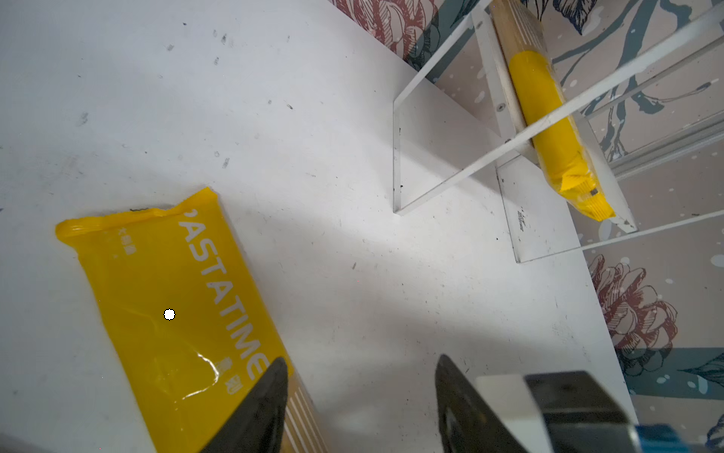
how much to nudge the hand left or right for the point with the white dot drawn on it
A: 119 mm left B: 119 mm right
A

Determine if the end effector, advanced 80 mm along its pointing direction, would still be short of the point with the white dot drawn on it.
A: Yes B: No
B

